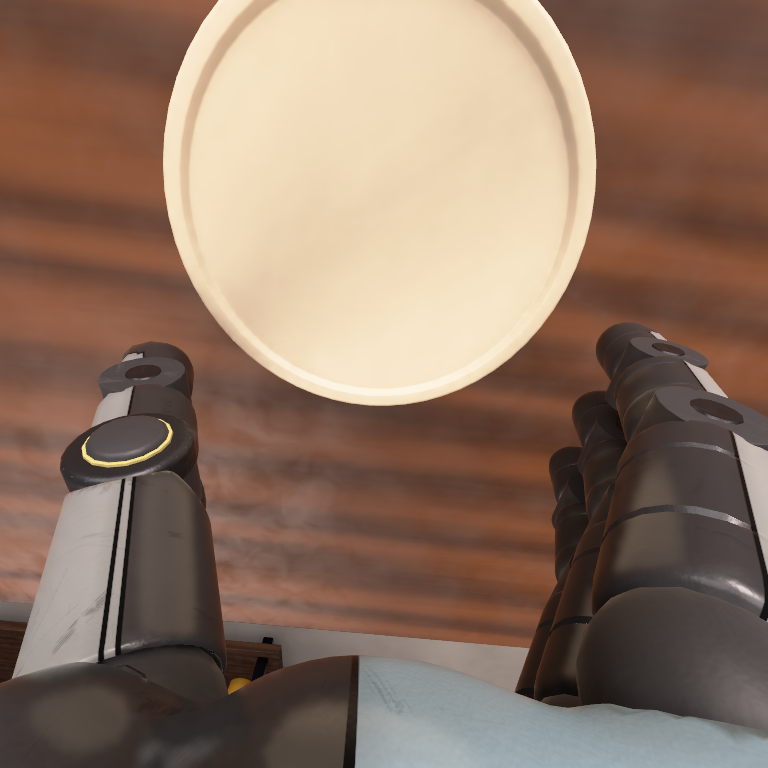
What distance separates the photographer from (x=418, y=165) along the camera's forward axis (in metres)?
0.104

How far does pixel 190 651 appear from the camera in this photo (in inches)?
2.44

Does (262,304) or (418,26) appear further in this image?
(262,304)

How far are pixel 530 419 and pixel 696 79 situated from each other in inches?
6.47

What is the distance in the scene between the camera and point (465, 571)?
0.298 m

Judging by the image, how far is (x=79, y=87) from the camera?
15.3 centimetres

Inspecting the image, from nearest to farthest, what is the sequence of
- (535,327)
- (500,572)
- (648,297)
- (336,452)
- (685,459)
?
(685,459) < (535,327) < (648,297) < (336,452) < (500,572)

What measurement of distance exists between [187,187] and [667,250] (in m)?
0.202

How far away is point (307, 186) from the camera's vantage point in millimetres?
107

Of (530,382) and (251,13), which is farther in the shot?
(530,382)

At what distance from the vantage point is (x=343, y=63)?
9.4cm

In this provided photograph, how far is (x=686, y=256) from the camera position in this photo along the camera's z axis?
0.177m

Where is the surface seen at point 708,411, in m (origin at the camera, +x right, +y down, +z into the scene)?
(0.070, 0.006, 0.081)

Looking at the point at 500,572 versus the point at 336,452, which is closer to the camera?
the point at 336,452

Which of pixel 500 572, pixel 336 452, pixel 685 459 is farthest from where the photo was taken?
pixel 500 572

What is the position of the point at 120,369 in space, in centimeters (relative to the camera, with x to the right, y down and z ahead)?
(-9.0, -0.5, 12.9)

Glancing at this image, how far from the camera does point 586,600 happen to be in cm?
7.7

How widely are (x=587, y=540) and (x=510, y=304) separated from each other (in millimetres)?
72

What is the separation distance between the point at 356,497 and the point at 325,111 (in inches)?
8.76

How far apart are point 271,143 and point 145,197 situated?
10.8 cm

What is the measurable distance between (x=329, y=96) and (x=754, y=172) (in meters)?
0.184

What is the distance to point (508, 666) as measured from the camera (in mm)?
1921

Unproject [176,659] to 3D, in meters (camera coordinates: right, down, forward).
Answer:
(-0.032, 0.043, 0.058)
